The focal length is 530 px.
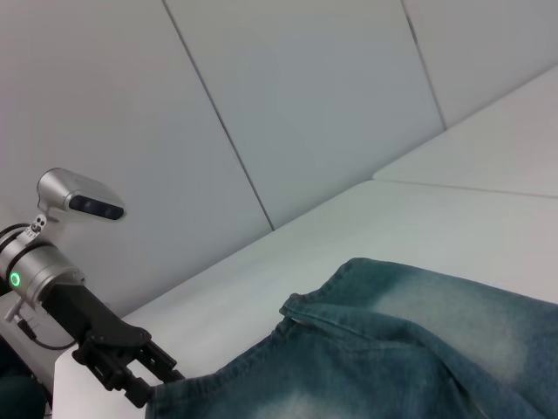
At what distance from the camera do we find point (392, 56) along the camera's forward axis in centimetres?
94.2

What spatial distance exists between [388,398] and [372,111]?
646 mm

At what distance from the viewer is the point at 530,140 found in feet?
2.516

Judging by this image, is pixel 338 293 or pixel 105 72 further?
pixel 105 72

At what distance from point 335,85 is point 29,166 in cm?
50.0

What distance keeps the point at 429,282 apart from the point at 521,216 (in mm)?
151

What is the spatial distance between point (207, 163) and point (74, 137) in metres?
0.199

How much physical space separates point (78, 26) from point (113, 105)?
115mm

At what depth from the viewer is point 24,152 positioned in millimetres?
754

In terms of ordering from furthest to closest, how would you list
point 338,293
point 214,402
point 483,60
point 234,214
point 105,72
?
point 483,60 > point 234,214 > point 105,72 > point 338,293 > point 214,402

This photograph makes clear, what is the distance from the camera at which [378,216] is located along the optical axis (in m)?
0.753

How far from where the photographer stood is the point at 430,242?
2.007 feet

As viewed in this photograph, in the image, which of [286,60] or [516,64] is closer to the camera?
[286,60]

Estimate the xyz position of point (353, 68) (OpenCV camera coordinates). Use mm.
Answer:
(120, -246, 918)

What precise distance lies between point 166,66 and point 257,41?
15.2 centimetres

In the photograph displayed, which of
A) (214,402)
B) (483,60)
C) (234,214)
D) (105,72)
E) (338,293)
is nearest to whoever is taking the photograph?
(214,402)

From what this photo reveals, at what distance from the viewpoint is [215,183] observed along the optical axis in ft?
2.838

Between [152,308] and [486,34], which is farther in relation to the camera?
[486,34]

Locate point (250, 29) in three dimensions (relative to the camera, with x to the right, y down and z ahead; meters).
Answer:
(-0.053, -0.288, 0.844)

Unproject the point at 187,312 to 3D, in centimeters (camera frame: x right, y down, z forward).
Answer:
(-13.3, 14.0, 73.3)

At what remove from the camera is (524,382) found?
352 millimetres

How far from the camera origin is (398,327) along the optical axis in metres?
0.422

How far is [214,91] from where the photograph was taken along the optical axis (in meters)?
0.840
